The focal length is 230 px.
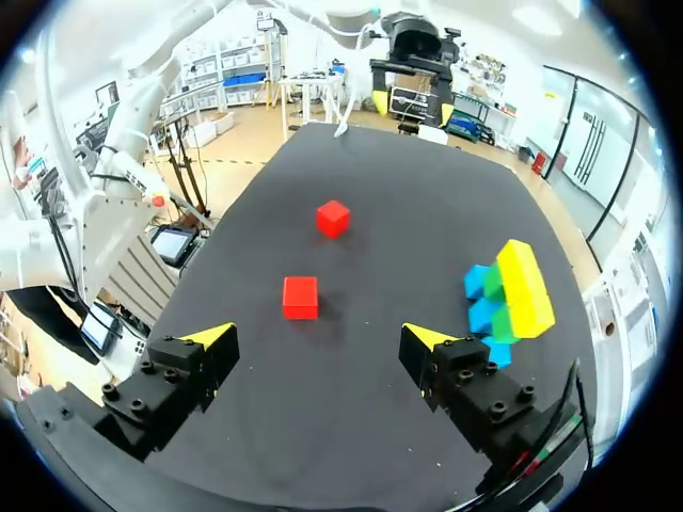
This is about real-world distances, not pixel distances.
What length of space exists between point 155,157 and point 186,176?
1312 millimetres

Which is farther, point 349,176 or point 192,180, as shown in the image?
point 192,180

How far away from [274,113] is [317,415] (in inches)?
144.32

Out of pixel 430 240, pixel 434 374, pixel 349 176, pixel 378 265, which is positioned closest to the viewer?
pixel 434 374

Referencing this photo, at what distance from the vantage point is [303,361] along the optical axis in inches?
7.02

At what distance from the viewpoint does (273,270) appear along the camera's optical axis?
24.3 cm

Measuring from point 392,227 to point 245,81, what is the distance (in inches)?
168.73

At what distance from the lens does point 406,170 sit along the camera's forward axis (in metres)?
0.402

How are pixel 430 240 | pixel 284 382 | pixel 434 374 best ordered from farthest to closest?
1. pixel 430 240
2. pixel 284 382
3. pixel 434 374

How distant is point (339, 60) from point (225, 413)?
4145 millimetres

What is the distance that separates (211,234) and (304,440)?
266 mm

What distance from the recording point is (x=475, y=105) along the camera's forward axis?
2.630 meters

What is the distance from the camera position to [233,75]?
2981mm

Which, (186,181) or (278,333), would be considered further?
(186,181)

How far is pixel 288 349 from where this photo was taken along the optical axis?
0.607 feet

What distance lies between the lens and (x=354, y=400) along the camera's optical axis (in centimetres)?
15.5

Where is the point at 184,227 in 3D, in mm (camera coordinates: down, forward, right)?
(-92, 836, -625)

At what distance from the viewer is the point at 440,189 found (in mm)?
364

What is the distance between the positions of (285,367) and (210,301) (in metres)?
0.107

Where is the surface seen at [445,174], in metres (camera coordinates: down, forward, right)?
(-0.155, 0.405, 0.243)

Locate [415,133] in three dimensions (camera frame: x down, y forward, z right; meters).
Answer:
(-1.428, 2.390, 1.086)

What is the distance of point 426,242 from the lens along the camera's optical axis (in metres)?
0.276

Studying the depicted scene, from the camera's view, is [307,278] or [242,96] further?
[242,96]
